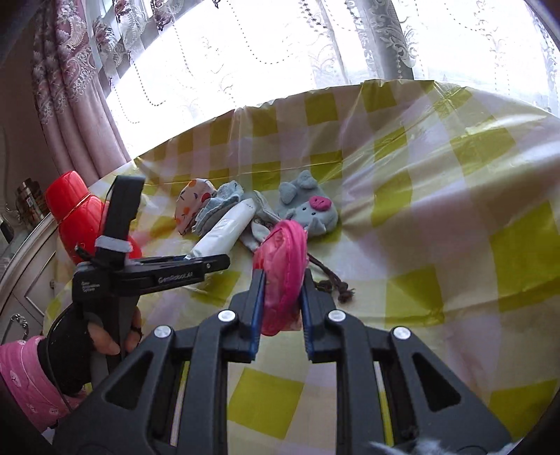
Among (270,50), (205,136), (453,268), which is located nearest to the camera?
(453,268)

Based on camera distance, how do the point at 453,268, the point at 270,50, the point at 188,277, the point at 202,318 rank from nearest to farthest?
the point at 453,268 → the point at 188,277 → the point at 202,318 → the point at 270,50

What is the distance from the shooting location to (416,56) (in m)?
0.28

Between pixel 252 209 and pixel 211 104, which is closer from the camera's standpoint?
pixel 252 209

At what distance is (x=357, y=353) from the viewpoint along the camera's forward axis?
5.4cm

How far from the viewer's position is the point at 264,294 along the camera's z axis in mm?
98

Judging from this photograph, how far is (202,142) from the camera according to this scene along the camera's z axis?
44.3cm

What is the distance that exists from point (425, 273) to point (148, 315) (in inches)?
13.20

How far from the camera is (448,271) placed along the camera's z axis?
0.13 meters

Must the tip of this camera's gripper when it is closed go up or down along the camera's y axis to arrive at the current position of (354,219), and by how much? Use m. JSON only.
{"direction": "up", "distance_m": 0.035}

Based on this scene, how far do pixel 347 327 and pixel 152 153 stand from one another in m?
0.65

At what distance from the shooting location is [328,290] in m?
0.20

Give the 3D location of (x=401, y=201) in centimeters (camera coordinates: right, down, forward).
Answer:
(11.5, -1.7, 18.6)

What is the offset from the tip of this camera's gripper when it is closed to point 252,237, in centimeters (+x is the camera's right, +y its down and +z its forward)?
(-4.3, -1.1, 16.7)

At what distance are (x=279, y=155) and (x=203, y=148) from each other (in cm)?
19.0

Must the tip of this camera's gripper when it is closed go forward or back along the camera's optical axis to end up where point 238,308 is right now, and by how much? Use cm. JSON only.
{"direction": "back", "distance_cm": 4.4}

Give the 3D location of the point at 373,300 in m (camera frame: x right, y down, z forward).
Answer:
(0.085, 0.076, 0.178)

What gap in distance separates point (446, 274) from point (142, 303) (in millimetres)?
375

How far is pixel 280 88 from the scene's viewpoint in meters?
0.39

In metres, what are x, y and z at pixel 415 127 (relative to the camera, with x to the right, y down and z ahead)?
(0.174, -0.120, 0.224)

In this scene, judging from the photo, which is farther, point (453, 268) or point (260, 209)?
point (260, 209)

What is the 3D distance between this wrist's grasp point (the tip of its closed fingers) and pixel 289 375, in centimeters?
9.4

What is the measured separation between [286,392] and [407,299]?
0.13 meters

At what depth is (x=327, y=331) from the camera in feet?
0.23

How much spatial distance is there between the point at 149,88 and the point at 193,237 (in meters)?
0.46

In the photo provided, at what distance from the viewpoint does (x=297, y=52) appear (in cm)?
33.1

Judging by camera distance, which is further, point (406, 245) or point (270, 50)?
point (270, 50)
